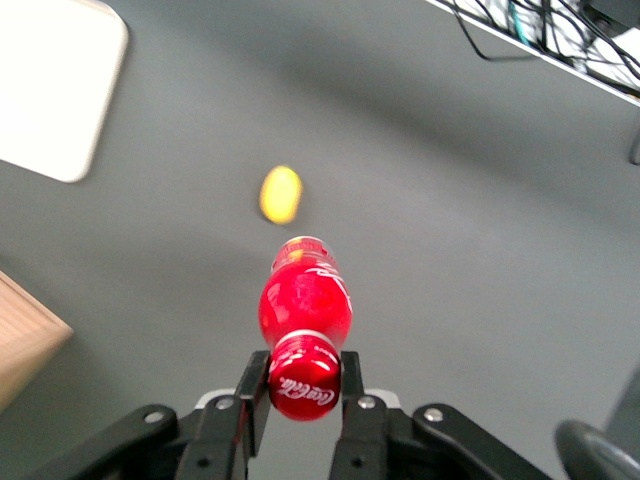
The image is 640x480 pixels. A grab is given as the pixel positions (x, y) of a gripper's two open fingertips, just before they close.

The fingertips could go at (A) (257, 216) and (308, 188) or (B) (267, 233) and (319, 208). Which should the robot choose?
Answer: A

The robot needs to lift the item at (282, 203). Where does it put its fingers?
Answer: [[258, 195], [303, 200]]

